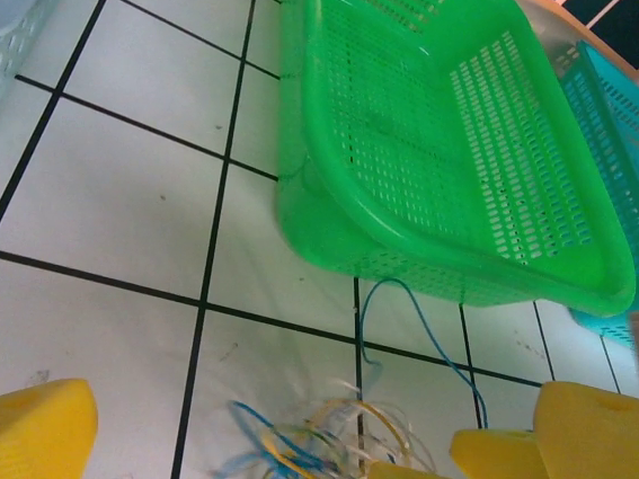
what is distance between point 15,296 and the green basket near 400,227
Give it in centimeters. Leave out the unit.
16.6
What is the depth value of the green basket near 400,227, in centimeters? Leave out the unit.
18.9
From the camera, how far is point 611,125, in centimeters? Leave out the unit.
43.0
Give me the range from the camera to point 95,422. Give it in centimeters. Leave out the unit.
9.4
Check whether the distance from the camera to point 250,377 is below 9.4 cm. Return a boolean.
False
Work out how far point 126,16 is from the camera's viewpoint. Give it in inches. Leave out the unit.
11.4
